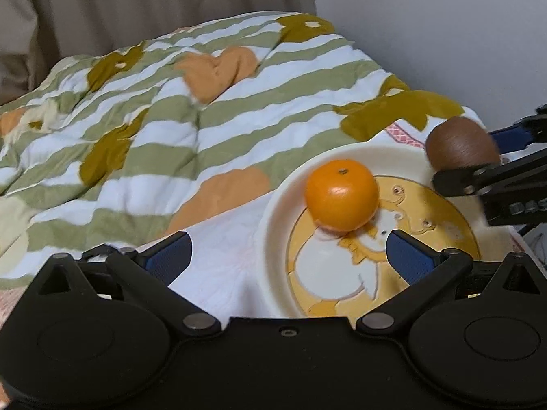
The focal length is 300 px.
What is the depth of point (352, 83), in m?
0.68
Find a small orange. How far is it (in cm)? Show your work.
Position in the image: (341, 192)
Edge pixels: (309, 212), (374, 179)
Size in the image = sqrt((374 - 309)^2 + (212 - 179)^2) = 73 px
Real size: about 5.5 cm
Depth = focal length * real size / size in the image = 300 * 5.5 / 73 = 22.6 cm
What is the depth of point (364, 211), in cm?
22.1
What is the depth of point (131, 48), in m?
0.95
